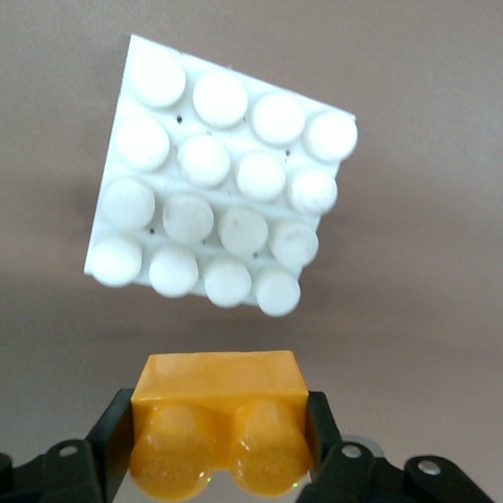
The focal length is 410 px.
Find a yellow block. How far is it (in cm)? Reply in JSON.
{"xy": [210, 411], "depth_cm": 13.8}
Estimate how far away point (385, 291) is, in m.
0.284
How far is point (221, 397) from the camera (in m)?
0.137
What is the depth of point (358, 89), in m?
0.231
